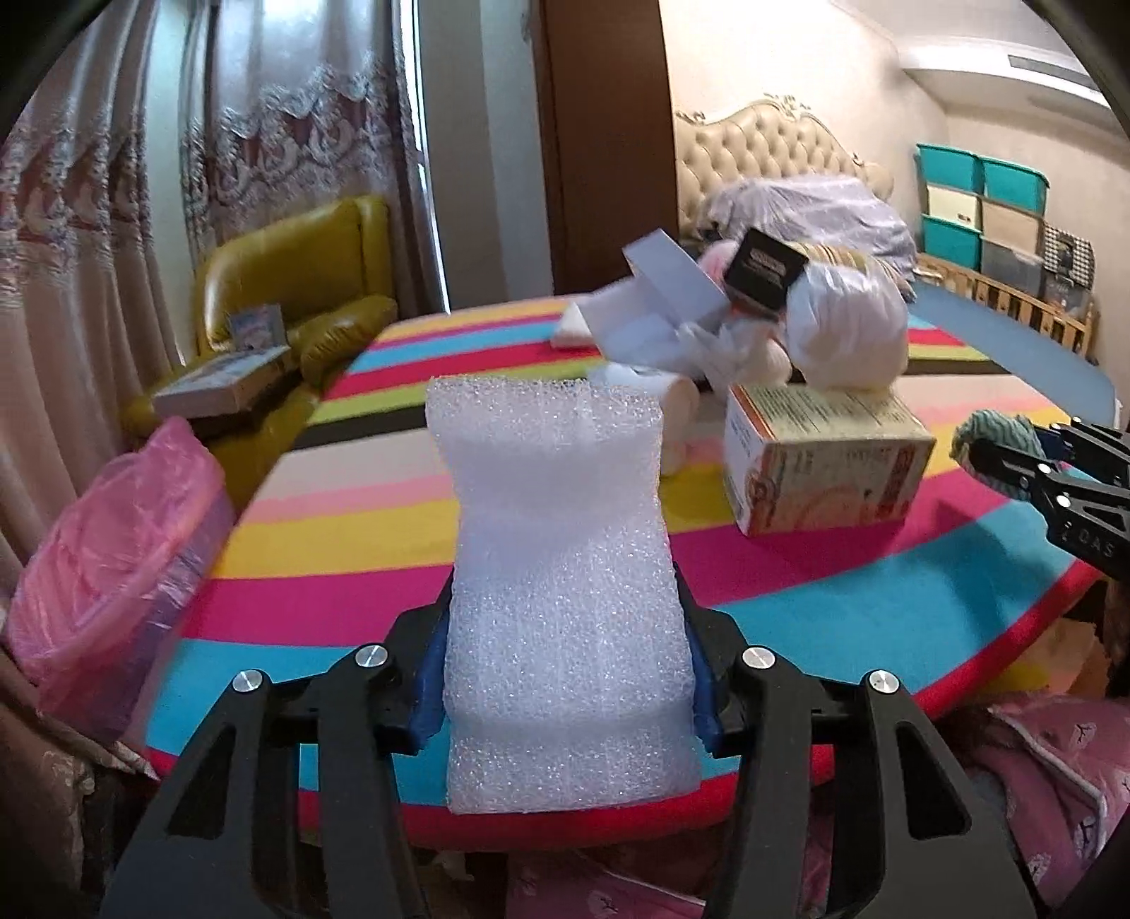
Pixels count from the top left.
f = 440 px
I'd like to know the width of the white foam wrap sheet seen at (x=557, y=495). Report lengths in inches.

Probably around 1.8 in.

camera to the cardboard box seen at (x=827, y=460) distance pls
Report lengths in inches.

Somewhere near 6.2 in.

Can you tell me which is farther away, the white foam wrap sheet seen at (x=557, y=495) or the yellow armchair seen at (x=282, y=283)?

The yellow armchair, I'd say.

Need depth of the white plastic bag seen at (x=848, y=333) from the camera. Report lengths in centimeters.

16.2 cm or so.

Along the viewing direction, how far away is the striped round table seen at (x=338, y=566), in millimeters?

About 184 mm from the camera.

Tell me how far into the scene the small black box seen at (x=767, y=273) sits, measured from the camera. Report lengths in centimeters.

It's 19.5 cm away.

